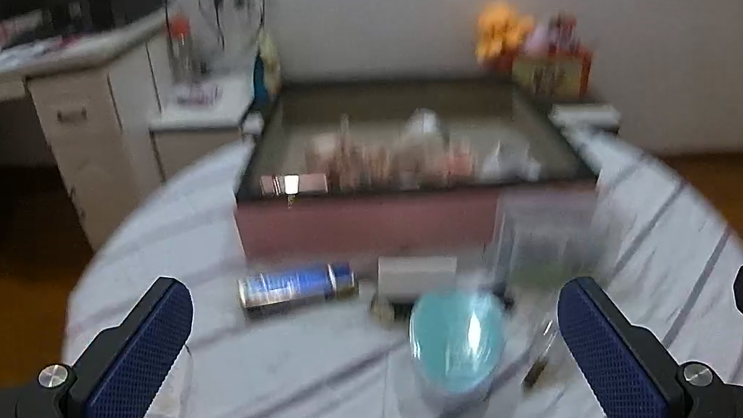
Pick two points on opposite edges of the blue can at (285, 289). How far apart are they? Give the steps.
Physical span ≈ 7.8 cm
Edges: (238, 298), (356, 277)
Apparent span = √((356 − 238)² + (298 − 277)²) = 120 px
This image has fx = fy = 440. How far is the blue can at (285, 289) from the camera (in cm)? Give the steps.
Distance = focal length × physical span / apparent span = 440 × 7.8 / 120 = 28.6 cm
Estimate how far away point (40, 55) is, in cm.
98.7
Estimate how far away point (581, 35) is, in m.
1.430
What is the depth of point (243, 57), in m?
1.464
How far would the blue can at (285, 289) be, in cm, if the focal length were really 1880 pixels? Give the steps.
Distance = focal length × physical span / apparent span = 1880 × 7.8 / 120 = 122.2 cm
